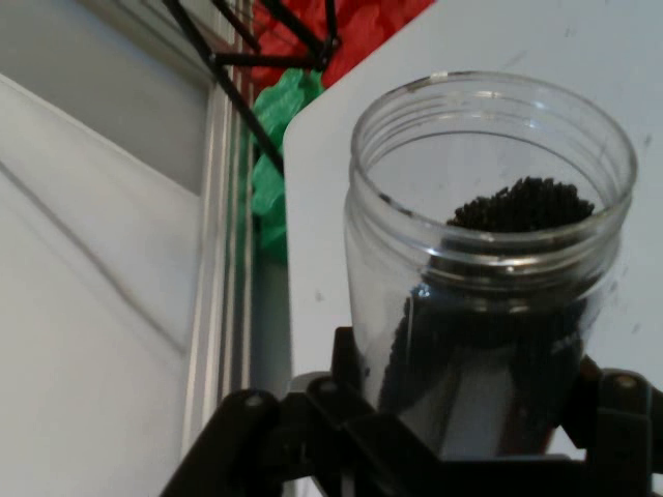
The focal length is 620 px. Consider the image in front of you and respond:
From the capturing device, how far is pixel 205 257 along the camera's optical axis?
0.858 meters

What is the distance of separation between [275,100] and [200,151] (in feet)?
0.491

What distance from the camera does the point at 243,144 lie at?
102.3 cm

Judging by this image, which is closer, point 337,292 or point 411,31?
point 337,292

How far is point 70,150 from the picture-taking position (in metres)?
0.819

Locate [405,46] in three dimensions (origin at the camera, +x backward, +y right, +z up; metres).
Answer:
(-0.742, 0.087, 0.239)

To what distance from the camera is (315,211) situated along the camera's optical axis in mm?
715

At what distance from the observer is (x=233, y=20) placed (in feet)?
3.473

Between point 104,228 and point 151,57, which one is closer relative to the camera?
point 104,228

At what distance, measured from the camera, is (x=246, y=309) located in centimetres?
81.5

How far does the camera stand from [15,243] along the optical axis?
69.1 centimetres

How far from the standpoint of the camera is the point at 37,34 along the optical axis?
871mm

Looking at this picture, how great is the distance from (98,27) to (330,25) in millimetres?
367

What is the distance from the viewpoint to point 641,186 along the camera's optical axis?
0.456 meters

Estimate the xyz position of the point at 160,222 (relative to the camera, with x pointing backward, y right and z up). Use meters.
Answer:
(-0.886, -0.242, 0.037)

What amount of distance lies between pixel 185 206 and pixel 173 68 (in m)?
0.296

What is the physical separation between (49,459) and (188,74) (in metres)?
0.721

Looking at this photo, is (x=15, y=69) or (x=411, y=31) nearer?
(x=411, y=31)

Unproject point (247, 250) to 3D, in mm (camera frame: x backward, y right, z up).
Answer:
(-884, -119, -3)

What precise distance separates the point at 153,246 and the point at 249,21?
1.737 feet

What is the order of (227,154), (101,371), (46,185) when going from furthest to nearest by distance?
(227,154)
(46,185)
(101,371)

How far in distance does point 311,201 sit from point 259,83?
45.1 centimetres

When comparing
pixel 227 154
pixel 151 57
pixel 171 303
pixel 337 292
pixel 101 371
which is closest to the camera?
pixel 337 292
